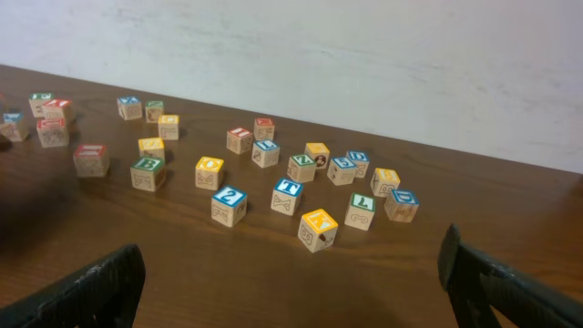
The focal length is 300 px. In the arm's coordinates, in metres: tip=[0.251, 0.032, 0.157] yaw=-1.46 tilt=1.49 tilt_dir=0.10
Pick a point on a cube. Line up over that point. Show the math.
Cube: at (286, 196)
Spot straight below the gripper: below the image
Gap right in the image ≈ 0.012 m
Gap up in the image ≈ 0.220 m
Image right, in the arm's axes = (cos(yaw), sin(yaw)) = (cos(-1.46), sin(-1.46)) = (0.111, -0.994)
Image up, in the arm's axes = (-sin(yaw), cos(yaw)) = (0.994, 0.111)
Move = gap right × image right + gap up × image up = 0.012 × (0.111, -0.994) + 0.220 × (0.994, 0.111) = (0.220, 0.012) m
New position = tip + move = (0.251, 0.032) + (0.220, 0.012) = (0.471, 0.044) m
Length of the move = √(0.220² + 0.012²) = 0.220 m
Lined up before the move (within 0.02 m)? 0.220 ≥ 0.02, so no
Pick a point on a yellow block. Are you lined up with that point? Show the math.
Yellow block: at (319, 219)
Spot straight below the gripper: below the image
Gap right in the image ≈ 0.047 m
Gap up in the image ≈ 0.181 m
Image right, in the arm's axes = (cos(yaw), sin(yaw)) = (cos(-1.46), sin(-1.46)) = (0.111, -0.994)
Image up, in the arm's axes = (-sin(yaw), cos(yaw)) = (0.994, 0.111)
Move = gap right × image right + gap up × image up = 0.047 × (0.111, -0.994) + 0.181 × (0.994, 0.111) = (0.185, -0.027) m
New position = tip + move = (0.251, 0.032) + (0.185, -0.027) = (0.436, 0.005) m
Length of the move = √(0.185² + (-0.027)²) = 0.187 m
Lined up (within 0.02 m)? 0.187 ≥ 0.02, so no
